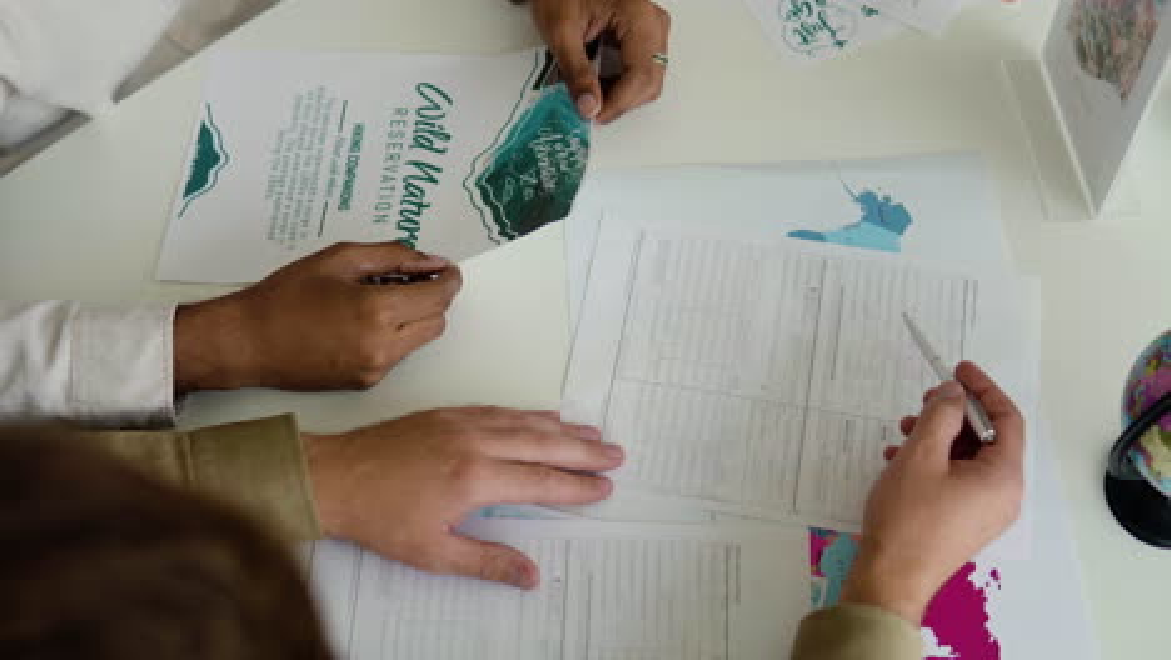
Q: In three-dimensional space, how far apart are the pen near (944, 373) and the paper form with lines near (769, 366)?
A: 10.6 cm.
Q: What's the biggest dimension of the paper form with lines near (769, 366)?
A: 28.1 cm.
